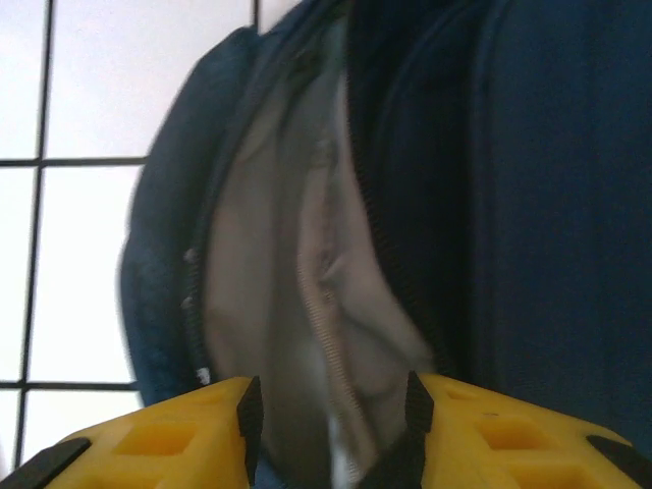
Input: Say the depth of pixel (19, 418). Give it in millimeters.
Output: 173 mm.
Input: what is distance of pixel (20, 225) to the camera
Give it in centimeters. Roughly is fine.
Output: 18 cm from the camera.
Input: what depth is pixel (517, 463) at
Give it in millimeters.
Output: I'd say 57 mm.
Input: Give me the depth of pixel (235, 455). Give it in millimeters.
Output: 78 mm.
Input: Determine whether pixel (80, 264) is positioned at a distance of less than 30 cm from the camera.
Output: yes
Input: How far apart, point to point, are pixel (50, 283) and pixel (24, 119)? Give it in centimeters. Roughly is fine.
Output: ~8 cm
